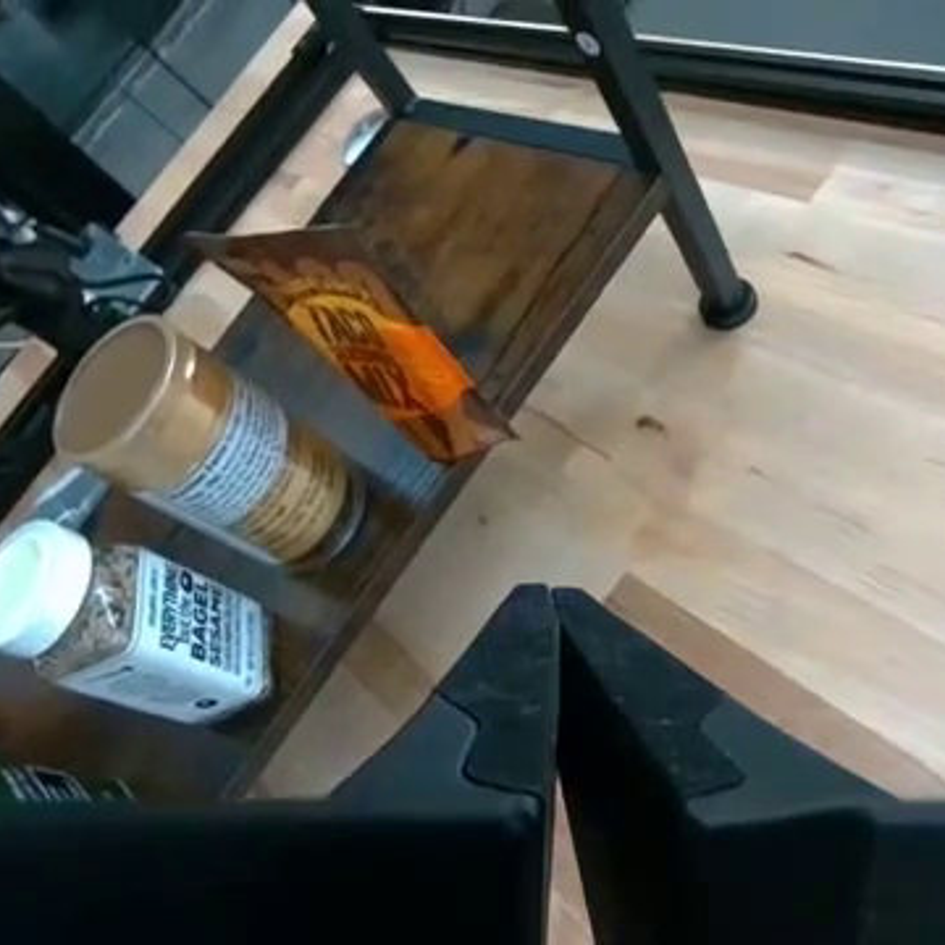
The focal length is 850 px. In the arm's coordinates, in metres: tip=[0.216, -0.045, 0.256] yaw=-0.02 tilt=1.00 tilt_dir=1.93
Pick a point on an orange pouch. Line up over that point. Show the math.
Orange pouch: pixel (360, 342)
Where the gripper would land: (875, 858)
Gap right in the picture: about -0.108 m
Gap up in the picture: about 0.152 m
Picture right, in the arm's axes = (cos(yaw), sin(yaw)) = (cos(-0.02), sin(-0.02)) = (1.000, -0.020)
Picture up, in the arm's axes = (-sin(yaw), cos(yaw)) = (0.020, 1.000)
Move = gap right * picture right + gap up * picture up = -0.108 * (1.000, -0.020) + 0.152 * (0.020, 1.000) = (-0.105, 0.154) m
New position = tip + move = (0.216, -0.045) + (-0.105, 0.154) = (0.111, 0.109) m
Length of the move = sqrt((-0.105)^2 + 0.154^2) = 0.186 m
Lined up already (within 0.02 m)? 0.186 >= 0.02, so no
